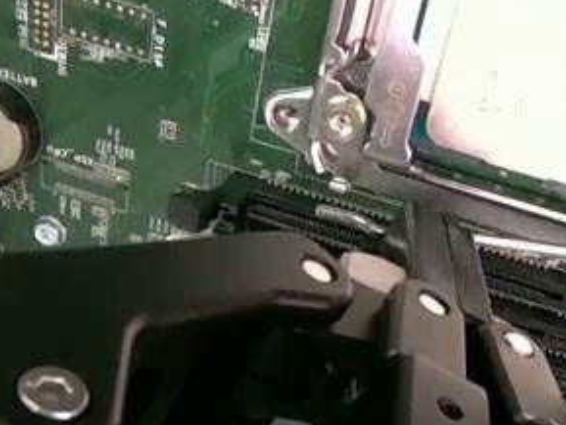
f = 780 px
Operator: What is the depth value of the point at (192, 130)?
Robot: 173 millimetres
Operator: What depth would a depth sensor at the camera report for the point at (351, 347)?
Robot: 107 millimetres
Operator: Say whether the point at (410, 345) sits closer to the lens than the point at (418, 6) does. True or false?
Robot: true
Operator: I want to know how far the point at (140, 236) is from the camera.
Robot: 190 millimetres
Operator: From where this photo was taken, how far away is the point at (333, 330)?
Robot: 106 millimetres
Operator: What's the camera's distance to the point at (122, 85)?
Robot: 173 millimetres
